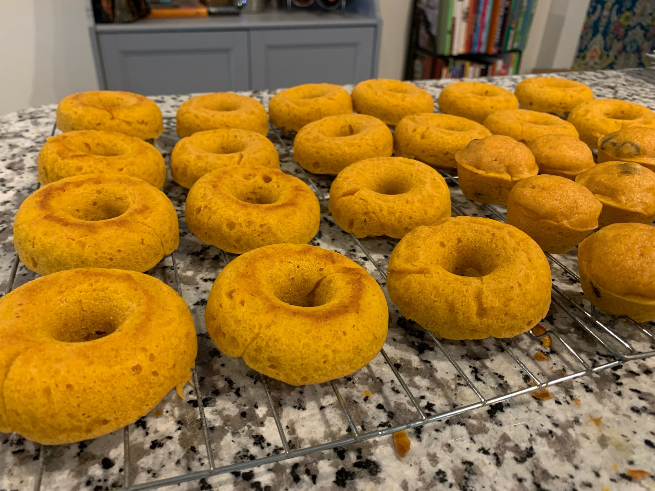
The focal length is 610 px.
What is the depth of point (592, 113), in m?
1.17
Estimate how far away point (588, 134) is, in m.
1.15
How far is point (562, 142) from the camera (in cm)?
99.9
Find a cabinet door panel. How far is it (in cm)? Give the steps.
Location: (175, 61)
Edges: (103, 61), (247, 63)
Span in pixels = √((247 - 103)² + (63 - 61)²) = 144 px
Real span ≈ 39.8 cm
Distance = focal length × real span / span in pixels = 610 × 39.8 / 144 = 168.6 cm
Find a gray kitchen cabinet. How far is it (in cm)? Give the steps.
Location: (237, 51)
Edges: (95, 59), (378, 43)
Span in pixels = √((378 - 95)² + (59 - 43)²) = 283 px
Real span ≈ 80.5 cm
Distance = focal length × real span / span in pixels = 610 × 80.5 / 283 = 173.5 cm
